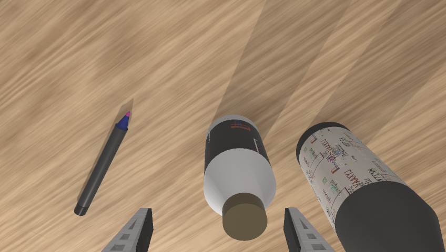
* **the spot at <157, 88> observed depth:** 33 centimeters
* **the marker located at <102, 165> camera depth:** 34 centimeters
* **the spot at <84, 182> vs the spot at <5, 33> depth delta:** 6 centimeters
* **depth of the bottle located at <238, 176>:** 24 centimeters
* **camera-to-spot at <345, 139> distance:** 31 centimeters
* **depth to the spot at <41, 109>:** 33 centimeters
* **real distance the marker located at <102, 165> to the bottle located at <238, 176>:** 17 centimeters
* **depth reading for the spot at <153, 53>:** 32 centimeters
